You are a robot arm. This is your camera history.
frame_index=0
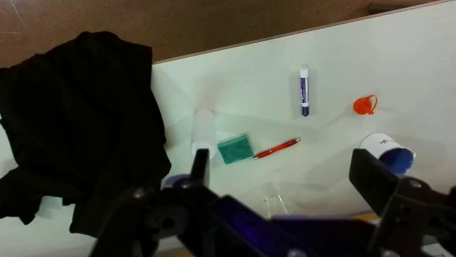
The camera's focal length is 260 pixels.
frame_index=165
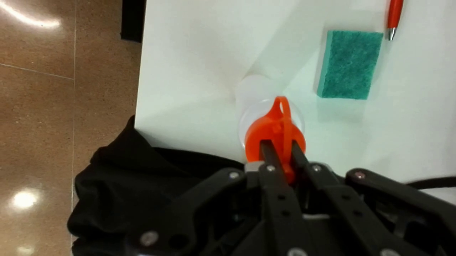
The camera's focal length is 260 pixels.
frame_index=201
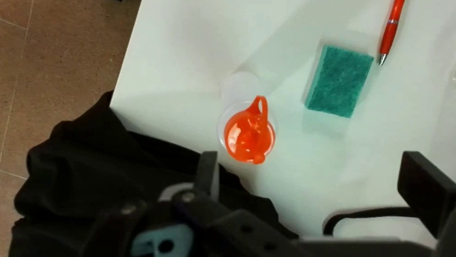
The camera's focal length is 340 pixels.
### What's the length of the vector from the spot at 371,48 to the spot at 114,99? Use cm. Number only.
33.1

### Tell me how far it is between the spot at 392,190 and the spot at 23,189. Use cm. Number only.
50.5

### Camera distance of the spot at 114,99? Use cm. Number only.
43.6

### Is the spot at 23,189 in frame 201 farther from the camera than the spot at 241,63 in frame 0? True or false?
False.

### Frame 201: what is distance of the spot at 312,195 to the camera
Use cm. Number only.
48.3

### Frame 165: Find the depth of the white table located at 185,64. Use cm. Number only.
33.5

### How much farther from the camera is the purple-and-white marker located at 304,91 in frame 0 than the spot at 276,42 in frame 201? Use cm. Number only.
20.9

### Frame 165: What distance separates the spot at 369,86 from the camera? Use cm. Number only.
33.0

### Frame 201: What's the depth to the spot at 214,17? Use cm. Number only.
40.0

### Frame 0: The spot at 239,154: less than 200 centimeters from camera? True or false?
True.

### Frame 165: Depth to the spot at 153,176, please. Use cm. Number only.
32.7

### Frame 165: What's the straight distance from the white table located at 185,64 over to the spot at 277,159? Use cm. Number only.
23.4

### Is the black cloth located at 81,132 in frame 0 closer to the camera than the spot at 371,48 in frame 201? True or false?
False.

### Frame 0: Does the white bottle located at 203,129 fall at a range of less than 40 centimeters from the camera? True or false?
False.

